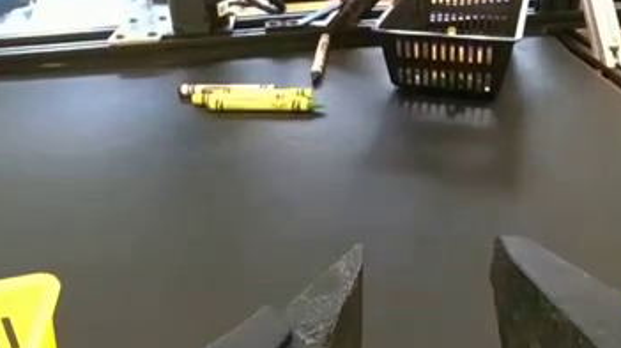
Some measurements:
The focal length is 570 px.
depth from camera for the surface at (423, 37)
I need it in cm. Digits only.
42.1
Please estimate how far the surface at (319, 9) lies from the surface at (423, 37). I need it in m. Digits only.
0.186
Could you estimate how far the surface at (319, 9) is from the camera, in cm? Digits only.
57.9
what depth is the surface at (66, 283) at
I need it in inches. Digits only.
11.6
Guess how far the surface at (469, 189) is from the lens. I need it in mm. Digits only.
336
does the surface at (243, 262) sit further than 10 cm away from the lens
Yep
